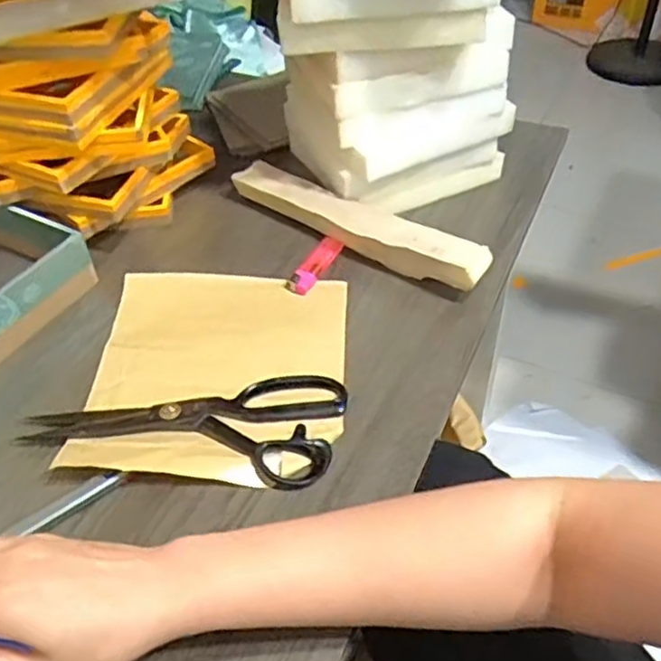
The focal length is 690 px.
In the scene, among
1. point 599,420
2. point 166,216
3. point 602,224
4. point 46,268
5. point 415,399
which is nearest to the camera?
point 415,399

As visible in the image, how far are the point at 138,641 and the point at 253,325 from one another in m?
0.296

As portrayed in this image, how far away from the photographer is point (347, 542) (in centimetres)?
38.1

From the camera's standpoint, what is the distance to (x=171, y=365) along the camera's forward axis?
0.569 metres

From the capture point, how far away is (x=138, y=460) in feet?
1.600

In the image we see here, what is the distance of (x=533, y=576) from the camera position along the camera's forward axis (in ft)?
1.207

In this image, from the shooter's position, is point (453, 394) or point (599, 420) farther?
point (599, 420)

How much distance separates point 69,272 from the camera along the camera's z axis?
0.619 meters

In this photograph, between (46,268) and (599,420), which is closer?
(46,268)

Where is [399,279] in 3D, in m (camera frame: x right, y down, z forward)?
(0.064, -0.047, 0.648)

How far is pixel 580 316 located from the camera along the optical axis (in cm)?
163.2

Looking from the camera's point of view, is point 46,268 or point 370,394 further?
point 46,268

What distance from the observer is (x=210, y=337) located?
1.930 feet

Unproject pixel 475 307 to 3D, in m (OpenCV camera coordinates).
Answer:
(0.127, -0.020, 0.608)

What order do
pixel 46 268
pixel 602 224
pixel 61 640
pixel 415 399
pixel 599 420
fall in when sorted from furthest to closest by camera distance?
pixel 602 224 → pixel 599 420 → pixel 46 268 → pixel 415 399 → pixel 61 640

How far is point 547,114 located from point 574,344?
0.839 metres

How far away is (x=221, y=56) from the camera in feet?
3.191

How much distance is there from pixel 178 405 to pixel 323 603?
21.1 cm

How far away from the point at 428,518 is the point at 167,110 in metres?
0.523

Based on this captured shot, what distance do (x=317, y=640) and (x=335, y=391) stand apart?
0.193 metres

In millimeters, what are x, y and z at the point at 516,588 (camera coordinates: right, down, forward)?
(100, 139, 371)

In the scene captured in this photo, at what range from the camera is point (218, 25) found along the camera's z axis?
3.886 feet

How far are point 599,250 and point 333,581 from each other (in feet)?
5.270
